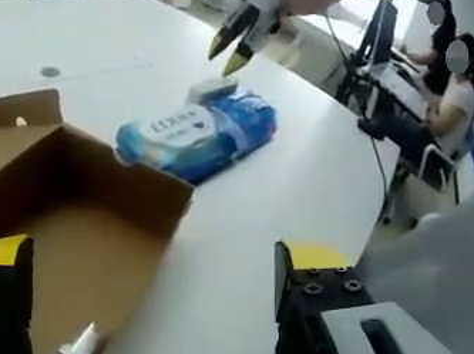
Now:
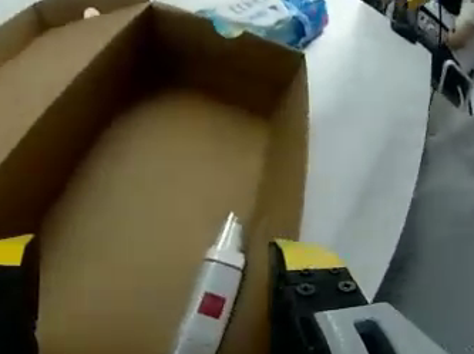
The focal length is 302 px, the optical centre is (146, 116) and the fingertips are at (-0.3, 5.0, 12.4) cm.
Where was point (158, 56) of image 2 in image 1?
[69, 171]
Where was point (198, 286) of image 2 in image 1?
out of view
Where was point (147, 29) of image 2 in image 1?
[57, 147]
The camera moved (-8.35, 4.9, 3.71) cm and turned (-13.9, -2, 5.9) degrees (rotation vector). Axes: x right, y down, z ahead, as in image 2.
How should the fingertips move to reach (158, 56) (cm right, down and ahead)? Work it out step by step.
Same point in image 1: (69, 171)
Lens distortion: small
Corrected for the turn = (69, 171) rotated by (13.9, 2, -5.9) degrees = (84, 104)
Disparity in x = 84 - 158 = -74 px
Pixels from centre = 84 - 146 = -62 px
Depth = (focal length * move right - pixels from centre * move ahead) / disparity = (302 * (-8.35) - (-62) * 3.71) / (-74) = (-2521.7 - (-230.02)) / (-74) = -2291.68 / (-74) = 31.0 cm
Right of the camera: about 1.3 cm
Down from the camera: about -6.3 cm
Offset = (right, down, depth) - fingertips = (1.3, -6.3, 31.0) - (-0.3, 5.0, 12.4) = (1.6, -11.3, 18.6) cm
Between the fingers? no
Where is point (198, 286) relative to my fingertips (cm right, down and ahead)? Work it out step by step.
Same point in image 1: out of view, so can't triangulate
Estimated depth: about 16.5 cm
Right of the camera: about 3.3 cm
Down from the camera: about 10.6 cm
Offset = (right, down, depth) - fingertips = (3.3, 10.6, 16.5) - (-0.3, 5.0, 12.4) = (3.6, 5.6, 4.1) cm
Between the fingers? no
